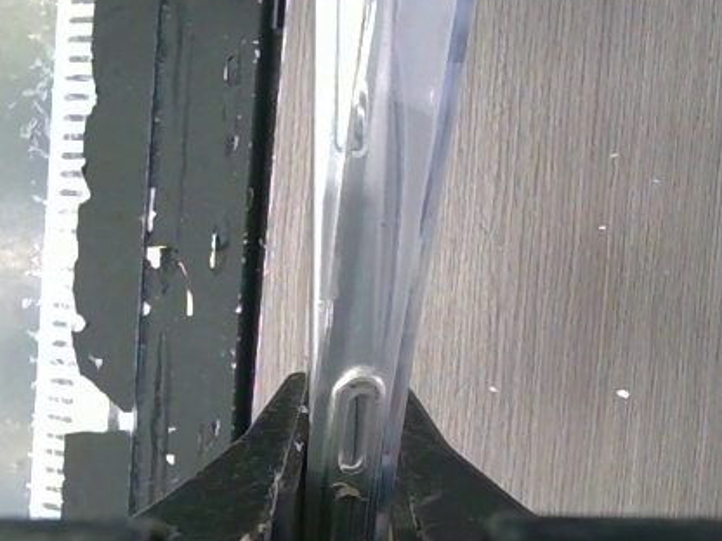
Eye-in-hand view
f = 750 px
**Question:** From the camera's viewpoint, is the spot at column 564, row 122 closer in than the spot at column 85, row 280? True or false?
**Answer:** True.

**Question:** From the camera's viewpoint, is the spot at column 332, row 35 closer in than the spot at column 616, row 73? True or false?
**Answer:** True.

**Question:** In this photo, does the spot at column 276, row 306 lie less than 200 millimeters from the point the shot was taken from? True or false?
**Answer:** False.

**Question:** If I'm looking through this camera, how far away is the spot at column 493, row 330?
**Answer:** I'd say 375 millimeters.

